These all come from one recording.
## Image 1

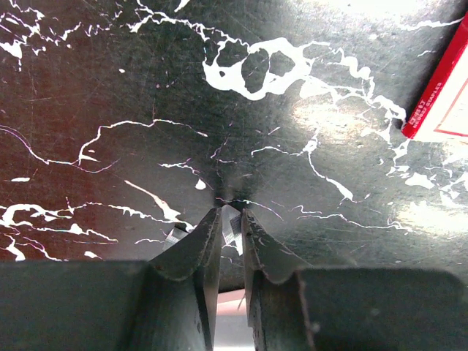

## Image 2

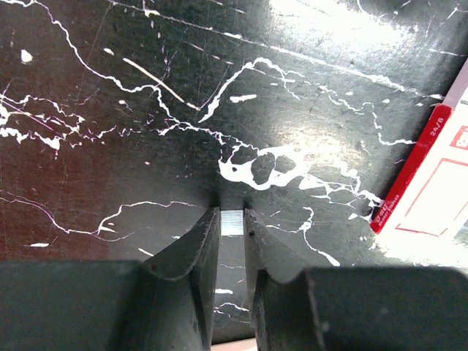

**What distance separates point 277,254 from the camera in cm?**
8.6 centimetres.

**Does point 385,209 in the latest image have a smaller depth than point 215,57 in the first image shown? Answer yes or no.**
No.

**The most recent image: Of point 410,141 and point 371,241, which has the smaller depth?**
Point 410,141.

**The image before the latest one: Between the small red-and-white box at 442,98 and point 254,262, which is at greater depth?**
The small red-and-white box at 442,98.

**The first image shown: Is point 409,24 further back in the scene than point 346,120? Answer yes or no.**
No.

